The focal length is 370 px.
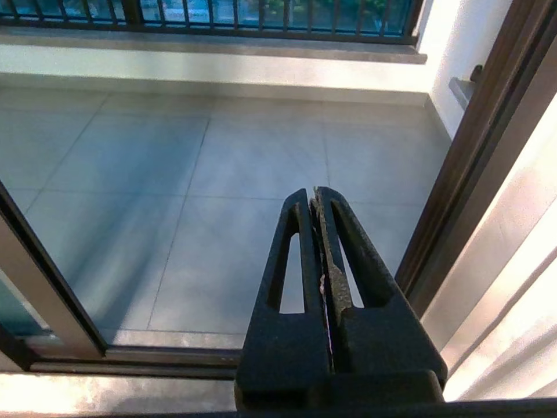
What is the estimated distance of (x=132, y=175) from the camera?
159.8 cm

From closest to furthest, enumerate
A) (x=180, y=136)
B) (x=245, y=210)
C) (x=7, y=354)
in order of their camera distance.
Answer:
(x=7, y=354)
(x=245, y=210)
(x=180, y=136)

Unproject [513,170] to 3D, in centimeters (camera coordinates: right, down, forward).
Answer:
(30.0, -4.8, 46.5)

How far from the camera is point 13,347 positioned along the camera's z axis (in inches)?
38.07

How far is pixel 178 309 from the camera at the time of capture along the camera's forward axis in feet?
3.859

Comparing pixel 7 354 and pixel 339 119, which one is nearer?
pixel 7 354

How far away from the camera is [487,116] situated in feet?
1.588

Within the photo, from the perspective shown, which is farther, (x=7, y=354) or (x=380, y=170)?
(x=380, y=170)

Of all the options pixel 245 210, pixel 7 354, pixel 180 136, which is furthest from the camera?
pixel 180 136

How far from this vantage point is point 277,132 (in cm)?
183.5

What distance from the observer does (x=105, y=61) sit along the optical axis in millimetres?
1973

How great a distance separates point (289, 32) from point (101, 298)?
158.4 cm

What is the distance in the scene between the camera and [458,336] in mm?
606

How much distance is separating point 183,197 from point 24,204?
0.616 meters

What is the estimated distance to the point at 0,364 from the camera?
3.267 feet

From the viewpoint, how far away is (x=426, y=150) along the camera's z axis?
5.675ft

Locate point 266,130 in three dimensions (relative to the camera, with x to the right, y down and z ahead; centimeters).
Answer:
(-5.7, -38.2, 183.3)

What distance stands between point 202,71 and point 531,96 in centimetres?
186.3

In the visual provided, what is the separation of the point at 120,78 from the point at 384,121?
1.442m

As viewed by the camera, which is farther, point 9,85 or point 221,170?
point 9,85

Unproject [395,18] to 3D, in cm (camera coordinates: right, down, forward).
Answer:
(62.2, -100.8, 194.5)

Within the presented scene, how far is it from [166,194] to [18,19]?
4.456 ft

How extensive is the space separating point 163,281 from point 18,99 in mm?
1482
